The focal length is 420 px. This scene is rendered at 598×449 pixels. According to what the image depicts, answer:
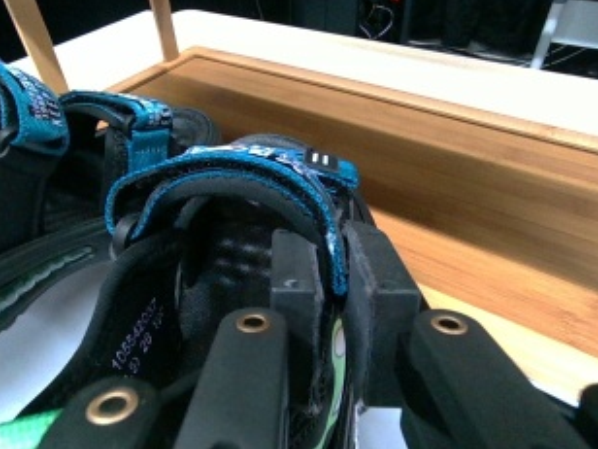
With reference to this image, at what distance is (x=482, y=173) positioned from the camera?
0.302 m

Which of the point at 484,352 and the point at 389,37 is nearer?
the point at 484,352

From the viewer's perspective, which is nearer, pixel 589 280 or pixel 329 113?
pixel 589 280

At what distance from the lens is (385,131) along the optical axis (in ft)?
1.142

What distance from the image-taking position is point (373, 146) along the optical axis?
331mm

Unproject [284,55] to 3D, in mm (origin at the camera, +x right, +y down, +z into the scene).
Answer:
(-17, -192, 478)

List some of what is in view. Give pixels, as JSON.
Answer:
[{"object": "blue-edged strap", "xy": [329, 247]}]

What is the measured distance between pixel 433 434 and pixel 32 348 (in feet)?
0.732

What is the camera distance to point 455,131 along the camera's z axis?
345 mm

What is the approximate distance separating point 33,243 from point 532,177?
30.1cm

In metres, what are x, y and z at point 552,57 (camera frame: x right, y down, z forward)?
(1.069, -0.706, 1.810)

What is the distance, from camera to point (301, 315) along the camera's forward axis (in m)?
0.069

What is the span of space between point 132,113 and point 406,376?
0.513ft

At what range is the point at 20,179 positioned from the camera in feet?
0.465

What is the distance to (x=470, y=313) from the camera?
0.212 m

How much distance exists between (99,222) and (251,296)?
93 mm

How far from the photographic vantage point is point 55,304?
9.24 inches

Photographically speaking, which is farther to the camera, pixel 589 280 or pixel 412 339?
pixel 589 280
